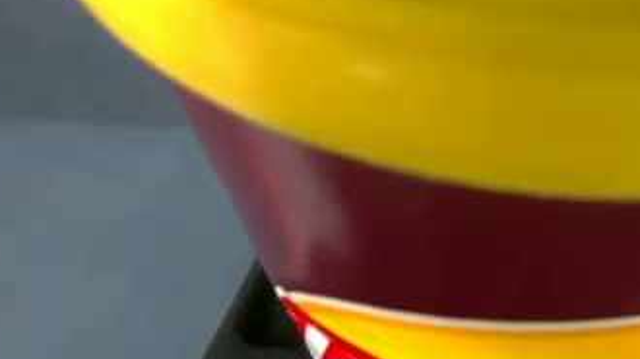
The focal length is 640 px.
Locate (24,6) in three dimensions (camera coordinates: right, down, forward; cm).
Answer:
(-14.1, -8.3, 32.9)

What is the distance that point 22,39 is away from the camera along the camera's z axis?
31.4 centimetres

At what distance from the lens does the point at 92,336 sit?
224 millimetres

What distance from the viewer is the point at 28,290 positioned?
0.236 m

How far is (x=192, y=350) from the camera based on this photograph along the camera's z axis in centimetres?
21.9

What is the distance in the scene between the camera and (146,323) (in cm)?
22.6

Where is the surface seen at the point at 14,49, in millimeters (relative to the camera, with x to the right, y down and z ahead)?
(-137, -59, 310)

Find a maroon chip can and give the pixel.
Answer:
(501,239)

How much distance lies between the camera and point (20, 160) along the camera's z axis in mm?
271

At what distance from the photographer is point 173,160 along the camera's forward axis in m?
0.269

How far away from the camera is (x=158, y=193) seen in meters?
0.259
